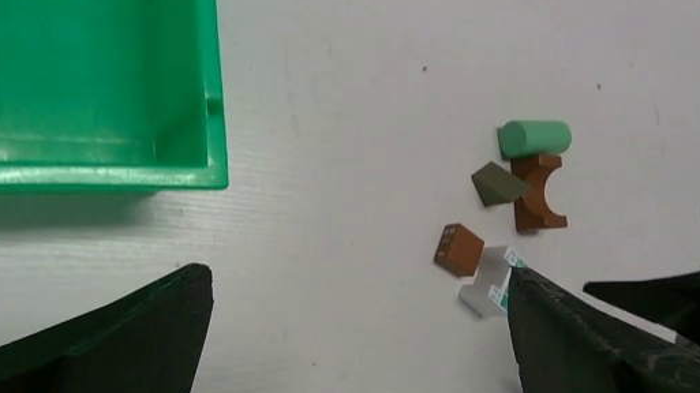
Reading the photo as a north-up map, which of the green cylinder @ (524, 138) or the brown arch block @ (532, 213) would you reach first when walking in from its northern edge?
the green cylinder
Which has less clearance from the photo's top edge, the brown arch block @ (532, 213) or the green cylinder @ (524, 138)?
the green cylinder
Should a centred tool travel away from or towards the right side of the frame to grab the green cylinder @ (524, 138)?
towards
